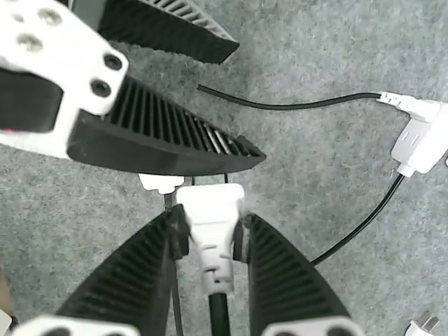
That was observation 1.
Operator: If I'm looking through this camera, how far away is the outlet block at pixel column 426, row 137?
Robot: ~9.3 inches
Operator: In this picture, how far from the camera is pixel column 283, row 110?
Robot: ~9.2 inches
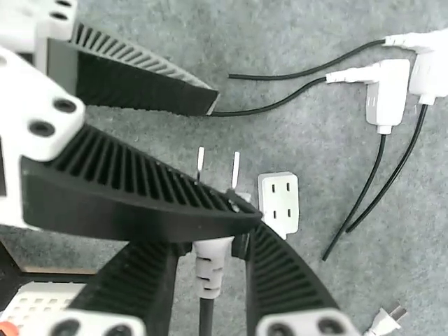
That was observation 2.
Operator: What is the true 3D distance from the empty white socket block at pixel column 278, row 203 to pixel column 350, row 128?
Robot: ~3.7 inches
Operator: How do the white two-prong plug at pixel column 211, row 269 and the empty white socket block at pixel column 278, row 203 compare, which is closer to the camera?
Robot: The white two-prong plug
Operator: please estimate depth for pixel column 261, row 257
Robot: ~4.0 inches
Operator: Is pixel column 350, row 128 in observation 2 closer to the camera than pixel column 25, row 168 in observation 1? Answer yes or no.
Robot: No
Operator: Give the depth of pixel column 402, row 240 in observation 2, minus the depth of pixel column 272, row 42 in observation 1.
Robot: 3.6 inches
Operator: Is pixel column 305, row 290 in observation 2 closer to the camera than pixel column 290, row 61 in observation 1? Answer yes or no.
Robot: Yes
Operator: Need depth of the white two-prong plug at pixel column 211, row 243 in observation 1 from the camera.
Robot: ~4.8 inches
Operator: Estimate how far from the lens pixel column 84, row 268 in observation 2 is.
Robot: ~10.3 inches
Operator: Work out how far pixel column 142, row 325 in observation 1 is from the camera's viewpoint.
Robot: ~3.2 inches
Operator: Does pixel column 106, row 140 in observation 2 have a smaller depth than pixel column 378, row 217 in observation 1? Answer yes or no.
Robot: Yes
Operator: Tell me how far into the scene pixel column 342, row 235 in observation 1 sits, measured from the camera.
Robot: ~10.8 inches
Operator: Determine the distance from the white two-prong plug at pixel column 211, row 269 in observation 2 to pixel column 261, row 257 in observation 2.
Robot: ~1.0 inches
